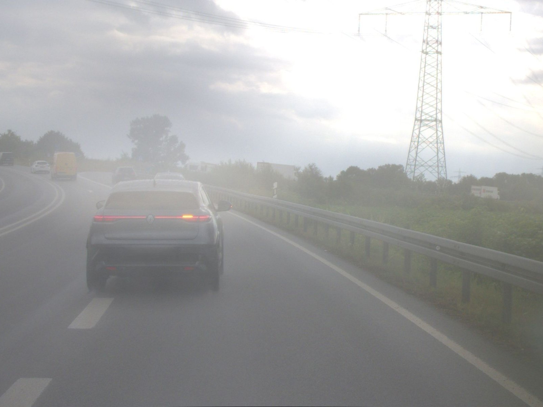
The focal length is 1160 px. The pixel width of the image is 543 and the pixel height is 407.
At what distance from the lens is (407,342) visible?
1108 cm

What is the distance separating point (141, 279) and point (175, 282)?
407mm

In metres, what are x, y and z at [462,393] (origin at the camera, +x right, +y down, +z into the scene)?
(1.39, 1.37, 8.46)

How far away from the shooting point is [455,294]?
15.7 meters

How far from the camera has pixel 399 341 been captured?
11167mm

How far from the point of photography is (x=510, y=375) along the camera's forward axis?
9159mm

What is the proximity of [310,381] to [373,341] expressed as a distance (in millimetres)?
2305

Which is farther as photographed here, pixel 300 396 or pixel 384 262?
pixel 384 262

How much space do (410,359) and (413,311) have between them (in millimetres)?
3795

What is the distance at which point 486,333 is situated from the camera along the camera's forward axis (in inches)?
472

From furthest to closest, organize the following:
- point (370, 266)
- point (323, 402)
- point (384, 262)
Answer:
point (384, 262)
point (370, 266)
point (323, 402)

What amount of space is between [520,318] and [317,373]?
461 centimetres

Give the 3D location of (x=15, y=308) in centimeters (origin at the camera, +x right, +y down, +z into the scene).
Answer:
(-305, 124, 1382)

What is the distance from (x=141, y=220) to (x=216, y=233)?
0.93m

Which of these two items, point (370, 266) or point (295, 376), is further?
point (370, 266)

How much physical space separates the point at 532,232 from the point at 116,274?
11487 mm

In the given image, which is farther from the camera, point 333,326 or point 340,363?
point 333,326

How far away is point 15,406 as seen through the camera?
7.92 m

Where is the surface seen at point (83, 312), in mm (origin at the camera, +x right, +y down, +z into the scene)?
(-2232, 1290, 13806)

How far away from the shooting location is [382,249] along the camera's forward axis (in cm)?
2443

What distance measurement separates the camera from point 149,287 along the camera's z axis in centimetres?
1414

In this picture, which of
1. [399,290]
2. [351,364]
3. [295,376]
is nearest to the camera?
[295,376]

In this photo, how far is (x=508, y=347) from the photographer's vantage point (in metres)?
11.0
